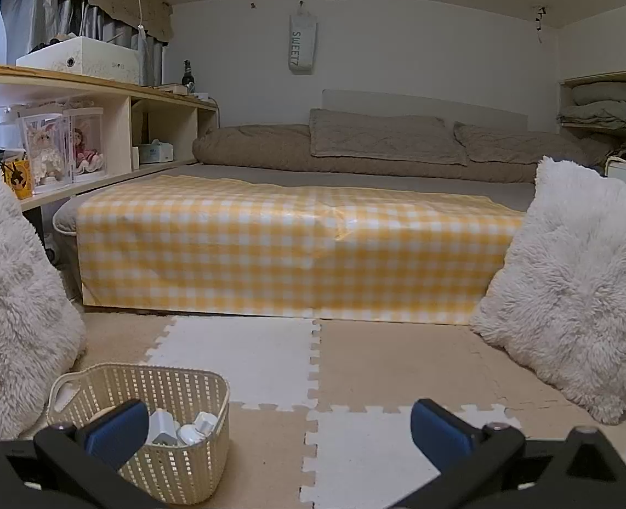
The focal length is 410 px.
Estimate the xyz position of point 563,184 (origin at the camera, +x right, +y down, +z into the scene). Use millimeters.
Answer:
(450, -137, 627)

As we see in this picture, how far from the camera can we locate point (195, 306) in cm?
80.5

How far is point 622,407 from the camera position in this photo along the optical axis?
460 mm

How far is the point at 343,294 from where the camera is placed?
786 millimetres

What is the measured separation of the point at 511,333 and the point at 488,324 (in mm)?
68

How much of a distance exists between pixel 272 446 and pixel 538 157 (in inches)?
75.12

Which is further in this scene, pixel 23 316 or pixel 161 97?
pixel 161 97

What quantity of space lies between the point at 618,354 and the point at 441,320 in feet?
1.257

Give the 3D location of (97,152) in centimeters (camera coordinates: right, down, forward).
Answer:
(-64.0, -32.6, 108.5)

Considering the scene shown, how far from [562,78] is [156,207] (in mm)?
2379

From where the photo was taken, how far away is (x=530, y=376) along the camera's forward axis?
1.947 feet

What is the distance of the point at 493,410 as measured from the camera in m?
0.514

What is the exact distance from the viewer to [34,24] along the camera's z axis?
3.010 feet

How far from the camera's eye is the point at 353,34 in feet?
6.463

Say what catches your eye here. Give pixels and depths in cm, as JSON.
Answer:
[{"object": "white back wall", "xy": [411, 51], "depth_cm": 198.9}]

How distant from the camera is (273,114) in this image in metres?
2.106

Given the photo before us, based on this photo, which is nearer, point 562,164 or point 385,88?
point 562,164

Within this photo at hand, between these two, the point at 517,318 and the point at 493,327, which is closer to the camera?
the point at 517,318
